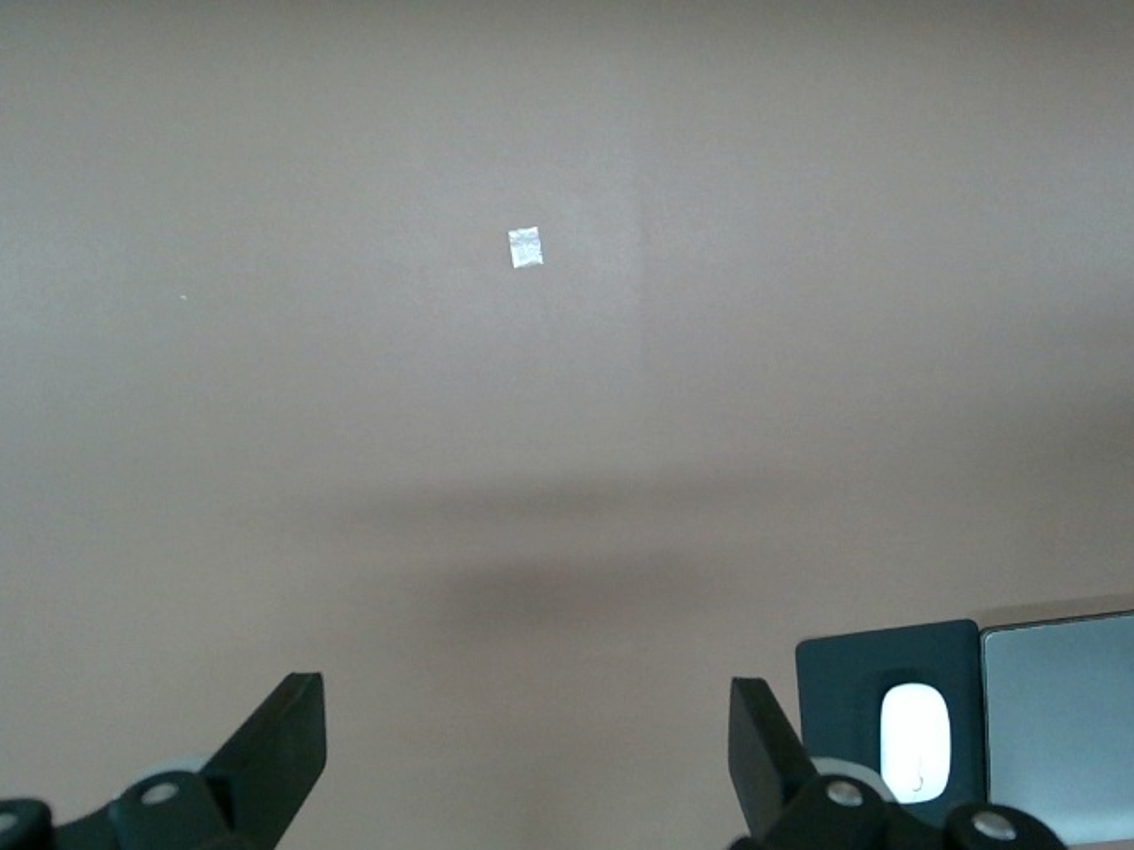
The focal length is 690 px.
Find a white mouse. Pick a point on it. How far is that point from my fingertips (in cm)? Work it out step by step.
Where the fingertips would meet: at (529, 692), depth ≈ 16.4 cm
White mouse: at (915, 712), depth ≈ 58.9 cm
Forward = object depth - fingertip depth = 58.9 - 16.4 = 42.5 cm
Right of the fingertips ≈ 30.6 cm
Down from the fingertips ≈ 18.0 cm
Total distance = √(forward² + right² + down²) = √(42.5² + 30.6² + 18.0²) = 55.4 cm
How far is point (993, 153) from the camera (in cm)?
54.4
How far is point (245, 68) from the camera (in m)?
0.528
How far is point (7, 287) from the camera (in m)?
0.550
